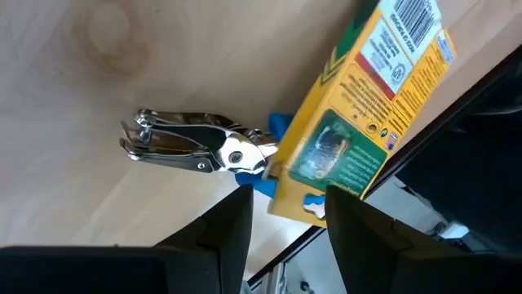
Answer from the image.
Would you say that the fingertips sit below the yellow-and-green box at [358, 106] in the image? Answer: Yes.
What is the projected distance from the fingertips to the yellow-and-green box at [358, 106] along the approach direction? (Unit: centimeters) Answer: 3.5cm in the pointing direction.
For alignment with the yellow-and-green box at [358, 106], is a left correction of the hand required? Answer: no
